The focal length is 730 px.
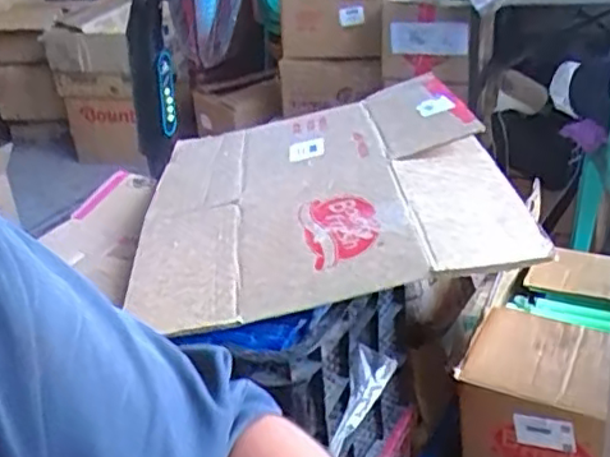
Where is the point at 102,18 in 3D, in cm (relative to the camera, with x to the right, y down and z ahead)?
(-71.6, -74.6, 258.3)

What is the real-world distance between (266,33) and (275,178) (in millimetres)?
1868

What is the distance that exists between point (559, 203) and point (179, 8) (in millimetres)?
1256

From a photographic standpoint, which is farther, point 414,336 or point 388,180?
point 414,336

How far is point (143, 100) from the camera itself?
4.424 ft

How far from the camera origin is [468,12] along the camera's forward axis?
1.677 m

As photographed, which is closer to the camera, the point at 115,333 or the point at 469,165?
the point at 115,333

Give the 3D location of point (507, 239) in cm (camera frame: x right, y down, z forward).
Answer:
(21.3, 1.1, 76.3)

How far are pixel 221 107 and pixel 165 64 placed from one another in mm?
1173

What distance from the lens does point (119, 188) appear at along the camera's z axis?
1.129m

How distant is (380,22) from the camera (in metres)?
1.920

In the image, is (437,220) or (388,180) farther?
(388,180)

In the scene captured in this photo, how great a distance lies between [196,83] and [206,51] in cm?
141.8

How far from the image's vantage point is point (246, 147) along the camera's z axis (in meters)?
1.171

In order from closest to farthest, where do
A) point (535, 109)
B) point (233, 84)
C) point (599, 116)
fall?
point (599, 116) < point (535, 109) < point (233, 84)

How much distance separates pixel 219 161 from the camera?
111.2 centimetres

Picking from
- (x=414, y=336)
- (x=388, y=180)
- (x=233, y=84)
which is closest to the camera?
(x=388, y=180)

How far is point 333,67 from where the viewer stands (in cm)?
215.4

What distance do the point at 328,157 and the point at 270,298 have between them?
0.289 m

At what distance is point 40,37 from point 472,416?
232.6 cm

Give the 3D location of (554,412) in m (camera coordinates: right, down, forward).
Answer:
(0.309, 0.229, 0.896)

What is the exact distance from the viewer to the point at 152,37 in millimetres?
1290

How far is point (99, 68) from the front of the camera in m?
2.561
